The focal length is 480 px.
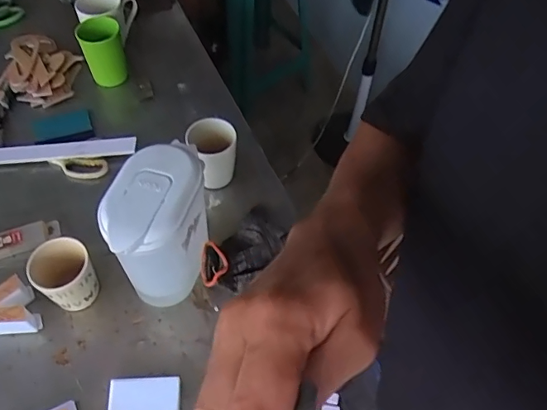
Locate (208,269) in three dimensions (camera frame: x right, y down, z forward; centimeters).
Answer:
(-9.0, 8.8, 66.2)

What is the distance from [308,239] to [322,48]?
5.476ft

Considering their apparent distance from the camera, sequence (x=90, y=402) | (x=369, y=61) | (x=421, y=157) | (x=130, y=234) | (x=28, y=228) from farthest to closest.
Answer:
(x=369, y=61), (x=28, y=228), (x=90, y=402), (x=130, y=234), (x=421, y=157)

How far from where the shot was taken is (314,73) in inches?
71.15

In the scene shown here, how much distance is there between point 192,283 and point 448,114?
440 millimetres

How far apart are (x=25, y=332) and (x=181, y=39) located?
2.316 feet

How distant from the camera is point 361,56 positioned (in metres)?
1.558

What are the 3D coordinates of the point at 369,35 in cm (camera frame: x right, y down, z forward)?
(28.5, -50.5, 146.5)

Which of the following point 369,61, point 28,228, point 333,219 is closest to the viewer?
point 333,219

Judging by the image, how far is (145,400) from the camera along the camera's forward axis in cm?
56.7

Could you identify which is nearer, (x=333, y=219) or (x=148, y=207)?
(x=333, y=219)

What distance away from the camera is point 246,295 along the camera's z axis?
0.720 ft

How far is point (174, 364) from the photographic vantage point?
2.028ft

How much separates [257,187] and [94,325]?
1.110ft

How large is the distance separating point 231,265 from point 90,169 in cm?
31.6

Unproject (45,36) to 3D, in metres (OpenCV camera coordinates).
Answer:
(-0.513, -0.380, 1.058)

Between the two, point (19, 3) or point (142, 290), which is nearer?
point (142, 290)

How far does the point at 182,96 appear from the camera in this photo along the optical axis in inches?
35.20

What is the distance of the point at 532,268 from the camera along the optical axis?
0.800ft

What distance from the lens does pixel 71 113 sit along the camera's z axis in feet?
2.799

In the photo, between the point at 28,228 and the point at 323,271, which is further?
the point at 28,228

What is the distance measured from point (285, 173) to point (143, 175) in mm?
1220

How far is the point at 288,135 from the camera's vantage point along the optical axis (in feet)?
5.786
